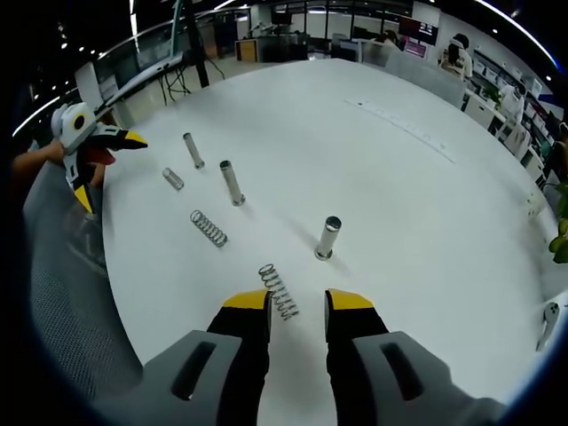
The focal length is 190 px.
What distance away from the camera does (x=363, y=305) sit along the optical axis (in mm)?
79

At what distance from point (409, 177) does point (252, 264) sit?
0.801 ft

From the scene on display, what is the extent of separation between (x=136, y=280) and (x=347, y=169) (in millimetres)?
306

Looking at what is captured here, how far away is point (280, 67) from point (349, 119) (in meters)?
0.547

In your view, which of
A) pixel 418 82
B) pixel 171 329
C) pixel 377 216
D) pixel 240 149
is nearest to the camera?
pixel 171 329

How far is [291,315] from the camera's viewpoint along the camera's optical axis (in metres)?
0.143

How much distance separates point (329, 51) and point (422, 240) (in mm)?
5185

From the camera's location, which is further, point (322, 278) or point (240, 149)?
point (240, 149)

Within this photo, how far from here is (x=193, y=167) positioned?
0.258 metres

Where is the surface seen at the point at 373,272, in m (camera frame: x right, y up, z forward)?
(0.079, -0.060, 0.162)

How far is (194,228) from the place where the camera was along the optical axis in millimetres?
195

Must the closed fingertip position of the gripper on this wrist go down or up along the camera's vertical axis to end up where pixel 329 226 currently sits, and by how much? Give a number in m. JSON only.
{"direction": "up", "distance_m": 0.050}

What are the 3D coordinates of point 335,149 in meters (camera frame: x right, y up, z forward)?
(0.068, 0.092, 0.271)

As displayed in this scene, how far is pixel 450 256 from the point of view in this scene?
16.2 cm

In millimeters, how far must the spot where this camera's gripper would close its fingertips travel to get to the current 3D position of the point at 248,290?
54

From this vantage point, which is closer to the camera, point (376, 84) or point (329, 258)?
point (329, 258)

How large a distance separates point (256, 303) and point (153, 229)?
19.4 cm

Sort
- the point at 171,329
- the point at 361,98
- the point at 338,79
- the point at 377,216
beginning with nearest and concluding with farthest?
the point at 171,329 < the point at 377,216 < the point at 361,98 < the point at 338,79

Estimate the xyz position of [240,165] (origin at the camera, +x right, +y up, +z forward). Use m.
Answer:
(-0.070, 0.063, 0.253)

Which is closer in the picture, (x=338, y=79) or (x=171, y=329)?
(x=171, y=329)

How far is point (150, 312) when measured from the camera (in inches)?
5.30

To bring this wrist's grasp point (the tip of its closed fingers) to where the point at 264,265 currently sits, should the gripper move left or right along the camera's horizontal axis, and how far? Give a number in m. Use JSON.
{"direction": "left", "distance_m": 0.029}

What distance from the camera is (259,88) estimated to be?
45.6cm

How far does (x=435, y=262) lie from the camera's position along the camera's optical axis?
0.528 feet

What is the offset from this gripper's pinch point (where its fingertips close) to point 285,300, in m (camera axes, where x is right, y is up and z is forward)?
(-0.009, -0.017, 0.026)

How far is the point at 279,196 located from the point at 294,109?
241 millimetres

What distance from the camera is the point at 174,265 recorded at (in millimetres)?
168
